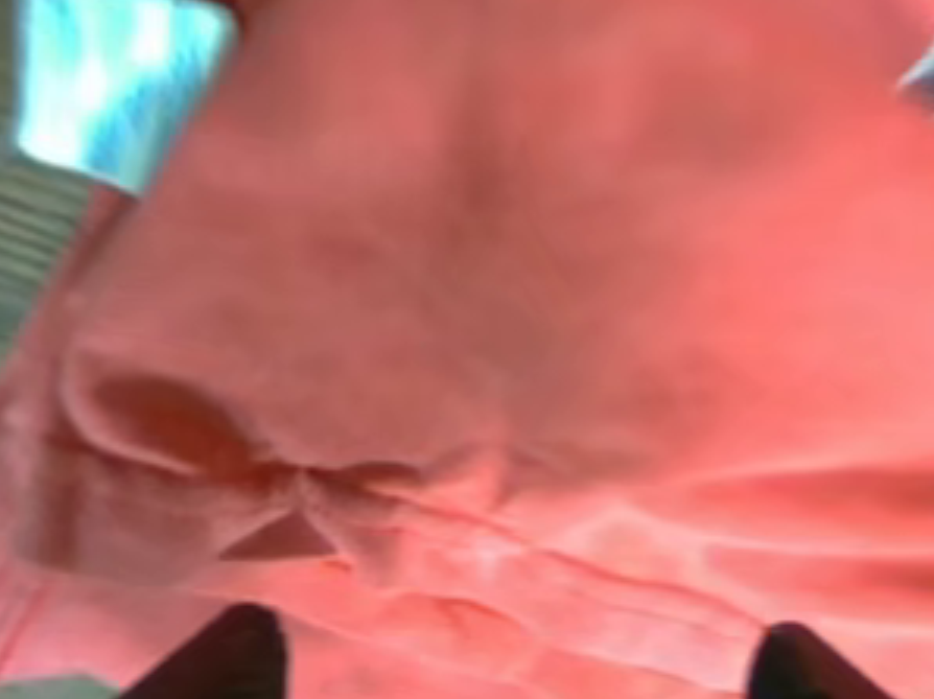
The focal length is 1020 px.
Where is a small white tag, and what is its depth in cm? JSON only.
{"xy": [126, 42], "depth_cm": 14.1}
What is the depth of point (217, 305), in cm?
15.7
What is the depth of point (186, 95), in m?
0.146
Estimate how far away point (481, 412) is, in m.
0.170
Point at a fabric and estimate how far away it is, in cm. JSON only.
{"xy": [622, 333], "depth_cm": 16.5}
